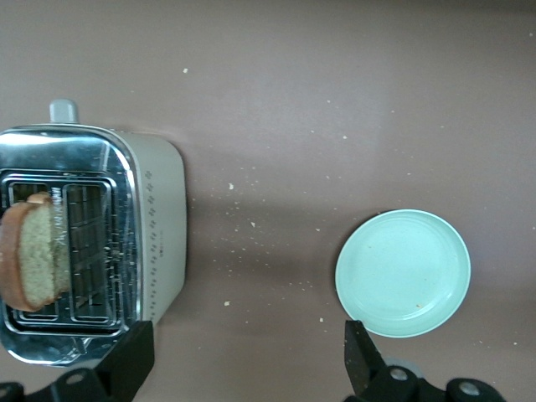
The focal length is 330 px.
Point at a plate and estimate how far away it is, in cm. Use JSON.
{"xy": [403, 272], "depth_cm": 49.5}
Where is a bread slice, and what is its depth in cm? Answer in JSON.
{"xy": [34, 276], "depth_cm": 29.1}
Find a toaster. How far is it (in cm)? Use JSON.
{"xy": [114, 183], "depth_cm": 30.3}
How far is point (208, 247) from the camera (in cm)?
49.8
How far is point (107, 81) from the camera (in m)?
0.464
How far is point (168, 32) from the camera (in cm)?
45.3
